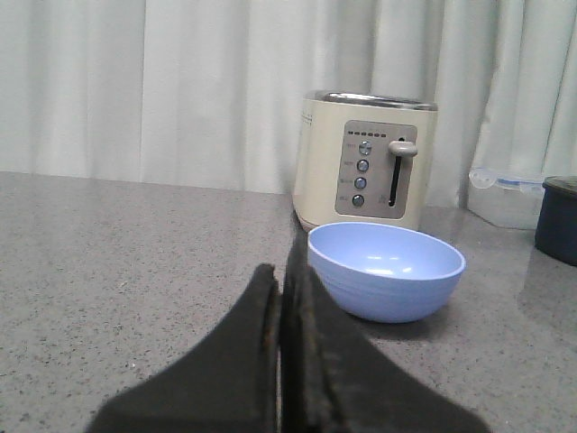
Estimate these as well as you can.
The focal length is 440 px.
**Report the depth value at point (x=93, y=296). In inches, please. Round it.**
It's 15 inches away.

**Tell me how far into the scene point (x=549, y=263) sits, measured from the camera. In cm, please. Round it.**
The camera is 55 centimeters from point (x=549, y=263).

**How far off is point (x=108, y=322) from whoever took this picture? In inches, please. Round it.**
Roughly 13 inches from the viewpoint.

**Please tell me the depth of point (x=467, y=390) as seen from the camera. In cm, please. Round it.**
29 centimeters.

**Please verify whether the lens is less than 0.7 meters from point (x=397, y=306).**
yes

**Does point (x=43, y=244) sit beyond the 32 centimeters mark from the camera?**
yes

